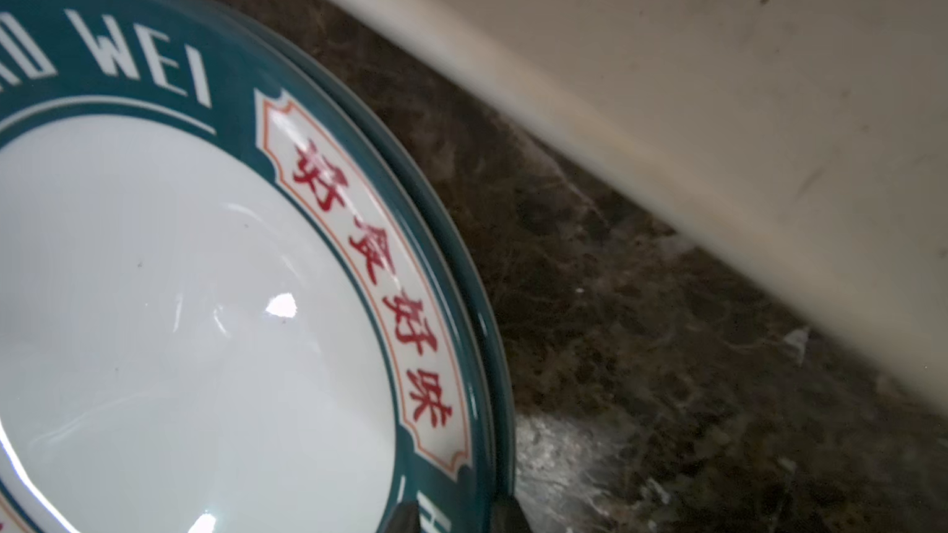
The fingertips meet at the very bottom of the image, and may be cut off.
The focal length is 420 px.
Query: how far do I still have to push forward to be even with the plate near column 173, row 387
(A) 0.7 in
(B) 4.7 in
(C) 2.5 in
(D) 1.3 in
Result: D
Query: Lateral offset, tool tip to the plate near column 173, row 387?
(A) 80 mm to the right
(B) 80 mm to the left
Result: B
